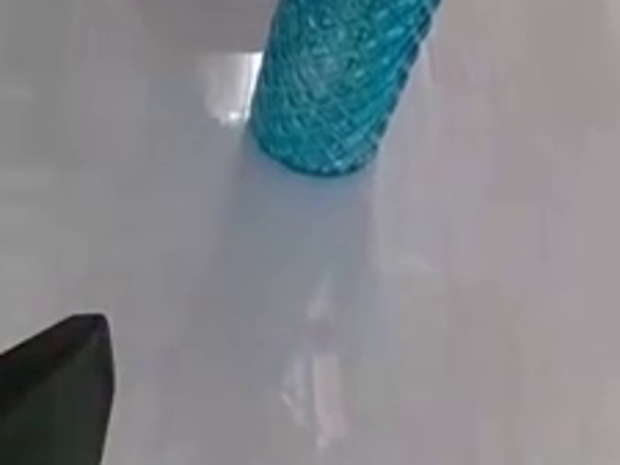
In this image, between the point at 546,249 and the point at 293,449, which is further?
the point at 546,249

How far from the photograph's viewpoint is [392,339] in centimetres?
31.8

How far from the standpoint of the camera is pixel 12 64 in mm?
357

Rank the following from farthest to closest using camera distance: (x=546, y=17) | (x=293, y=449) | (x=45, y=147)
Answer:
(x=546, y=17) → (x=45, y=147) → (x=293, y=449)

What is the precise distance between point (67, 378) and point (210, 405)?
20.0cm

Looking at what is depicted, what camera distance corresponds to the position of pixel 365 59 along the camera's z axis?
31.7 cm

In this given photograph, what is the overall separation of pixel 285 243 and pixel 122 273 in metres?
0.061

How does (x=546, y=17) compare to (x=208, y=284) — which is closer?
(x=208, y=284)

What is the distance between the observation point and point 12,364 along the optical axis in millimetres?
89

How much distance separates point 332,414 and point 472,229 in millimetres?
107

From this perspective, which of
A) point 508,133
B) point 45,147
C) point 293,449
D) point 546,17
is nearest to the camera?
point 293,449

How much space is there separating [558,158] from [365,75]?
121 mm

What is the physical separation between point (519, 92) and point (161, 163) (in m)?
0.180

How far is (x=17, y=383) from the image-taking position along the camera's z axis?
84 millimetres

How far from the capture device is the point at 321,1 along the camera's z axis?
0.305 m

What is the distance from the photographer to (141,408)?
28.0 centimetres

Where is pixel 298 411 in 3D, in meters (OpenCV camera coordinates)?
(-0.004, 0.058, 0.292)

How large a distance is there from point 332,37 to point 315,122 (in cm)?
3.8

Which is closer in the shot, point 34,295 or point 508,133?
point 34,295

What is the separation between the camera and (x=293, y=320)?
1.028 feet

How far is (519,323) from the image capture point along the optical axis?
1.103 ft

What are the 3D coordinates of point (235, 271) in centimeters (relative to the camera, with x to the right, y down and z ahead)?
(-2.7, 1.4, 32.1)

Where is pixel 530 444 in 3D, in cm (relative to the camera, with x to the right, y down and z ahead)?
(7.5, 7.2, 30.5)
